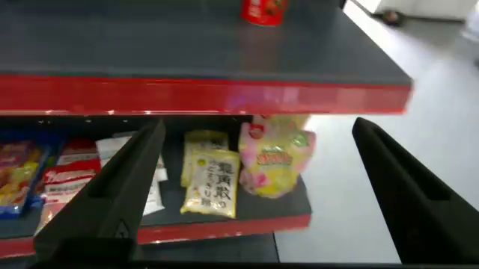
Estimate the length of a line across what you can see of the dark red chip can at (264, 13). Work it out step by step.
Physical span ≈ 6.4 cm
Edges: (242, 13), (283, 13)
Span in pixels = 283 − 242 = 41 px
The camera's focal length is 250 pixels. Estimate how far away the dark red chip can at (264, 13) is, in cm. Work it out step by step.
Distance from the camera = focal length × physical span ÷ span in pixels = 250 × 6.4 ÷ 41 = 39.0 cm
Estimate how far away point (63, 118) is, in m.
0.675
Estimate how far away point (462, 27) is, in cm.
301.7
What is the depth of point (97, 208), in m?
0.073
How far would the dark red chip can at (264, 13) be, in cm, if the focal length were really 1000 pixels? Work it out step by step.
Distance from the camera = focal length × physical span ÷ span in pixels = 1000 × 6.4 ÷ 41 = 156.1 cm
